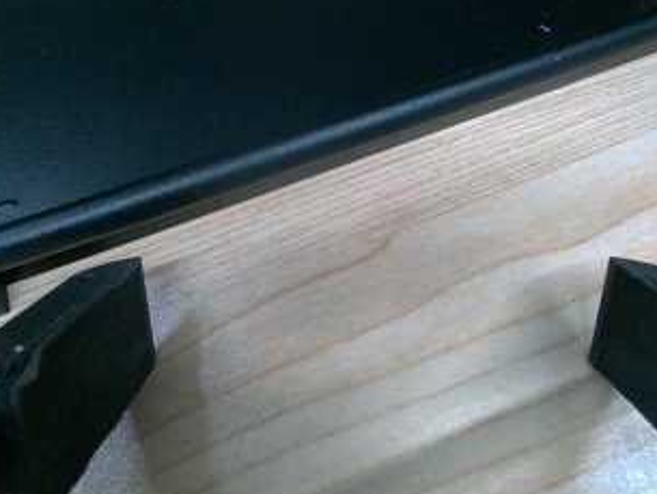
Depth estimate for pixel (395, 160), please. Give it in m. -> Approximately 0.184 meters
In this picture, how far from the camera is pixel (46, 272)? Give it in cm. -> Approximately 17.0 centimeters
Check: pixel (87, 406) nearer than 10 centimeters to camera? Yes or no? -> Yes
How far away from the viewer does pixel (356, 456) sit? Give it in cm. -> Approximately 14.1 centimeters
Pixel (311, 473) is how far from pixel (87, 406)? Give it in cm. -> Approximately 8.0 centimeters
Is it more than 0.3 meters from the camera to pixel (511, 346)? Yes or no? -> No
